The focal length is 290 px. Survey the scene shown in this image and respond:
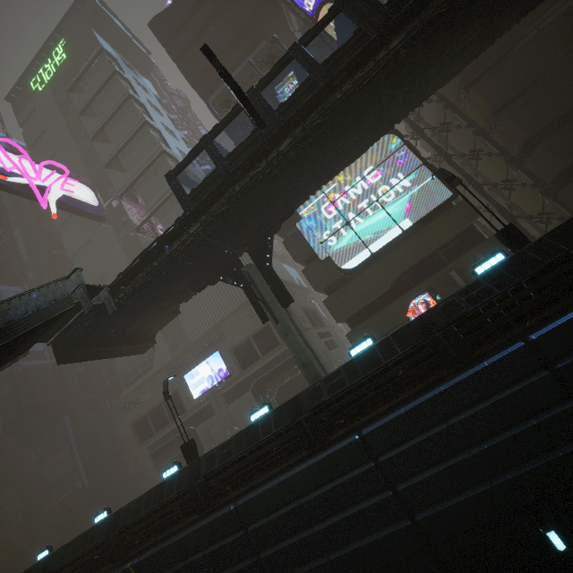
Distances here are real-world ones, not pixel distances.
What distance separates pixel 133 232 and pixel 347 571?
38.4 meters

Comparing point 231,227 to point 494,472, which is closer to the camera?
point 494,472

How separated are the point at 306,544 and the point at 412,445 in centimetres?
531

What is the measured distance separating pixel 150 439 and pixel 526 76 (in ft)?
149

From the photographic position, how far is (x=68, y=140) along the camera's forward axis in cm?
4419

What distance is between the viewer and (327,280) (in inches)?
866

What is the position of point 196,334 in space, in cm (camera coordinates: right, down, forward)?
(-985, 524, 3136)

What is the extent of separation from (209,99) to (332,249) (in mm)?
22230

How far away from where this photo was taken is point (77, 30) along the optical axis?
46.7 meters

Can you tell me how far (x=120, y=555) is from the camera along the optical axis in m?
13.8

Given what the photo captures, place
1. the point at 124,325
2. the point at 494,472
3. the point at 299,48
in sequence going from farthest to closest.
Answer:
1. the point at 124,325
2. the point at 299,48
3. the point at 494,472

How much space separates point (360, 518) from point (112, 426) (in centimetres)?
3953

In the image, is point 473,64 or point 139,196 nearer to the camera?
point 473,64

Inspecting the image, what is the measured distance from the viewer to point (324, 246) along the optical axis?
22062 mm

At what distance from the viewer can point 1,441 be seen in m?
40.1

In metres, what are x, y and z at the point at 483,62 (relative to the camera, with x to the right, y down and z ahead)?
(13.62, -15.55, 19.86)

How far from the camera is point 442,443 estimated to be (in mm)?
9000

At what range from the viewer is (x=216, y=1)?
29.6 meters

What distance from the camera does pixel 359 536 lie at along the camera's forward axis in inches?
377

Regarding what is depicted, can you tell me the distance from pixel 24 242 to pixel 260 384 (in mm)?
46074

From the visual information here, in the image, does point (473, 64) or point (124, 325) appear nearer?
point (124, 325)

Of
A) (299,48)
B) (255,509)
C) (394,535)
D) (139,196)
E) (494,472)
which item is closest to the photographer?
(494,472)

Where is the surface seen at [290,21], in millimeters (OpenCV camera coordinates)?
(528, -34775, 37531)
